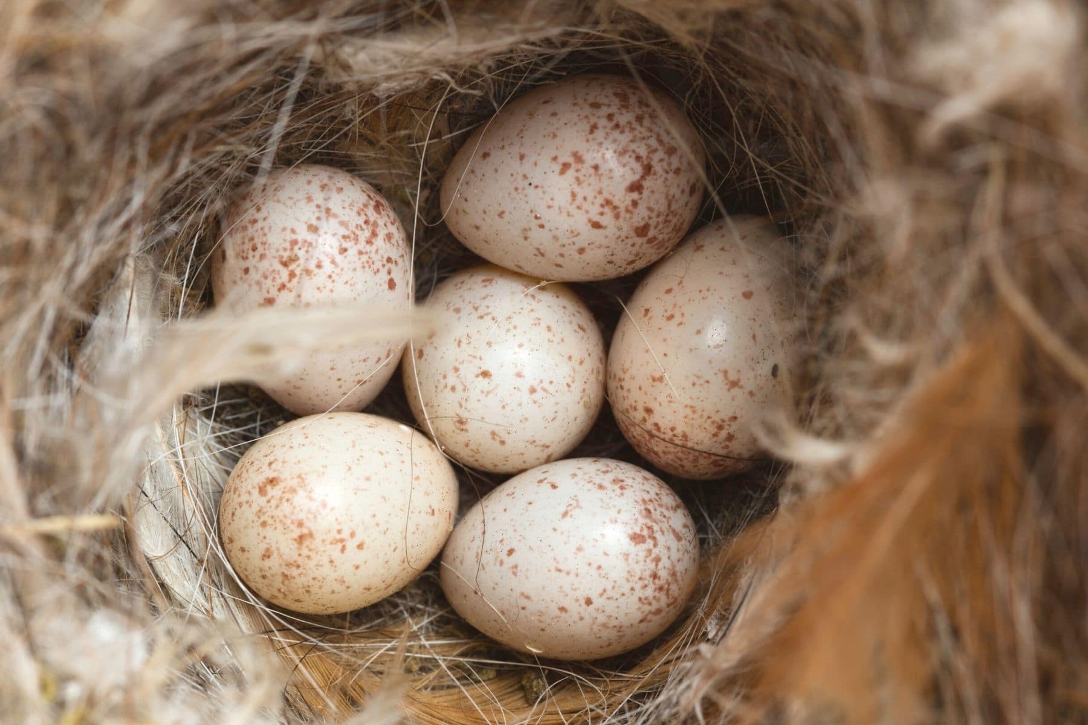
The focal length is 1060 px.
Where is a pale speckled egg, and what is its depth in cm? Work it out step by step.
Location: (706, 349)
Edge pixels: (667, 470), (750, 216)
Size in the image = √((750 − 667)² + (470 − 216)²) = 267 px
Actual size ≈ 1.6 cm
Depth = focal length × actual size / size in the image = 1060 × 1.6 / 267 = 6.4 cm
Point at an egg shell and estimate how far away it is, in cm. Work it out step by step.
Location: (578, 179)
Edge pixels: (443, 210), (702, 153)
Size in the image = √((702 − 443)² + (210 − 153)²) = 265 px
Actual size ≈ 1.5 cm
Depth = focal length × actual size / size in the image = 1060 × 1.5 / 265 = 6.0 cm
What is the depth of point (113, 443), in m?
0.049
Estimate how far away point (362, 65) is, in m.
0.056
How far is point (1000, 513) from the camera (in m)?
0.047
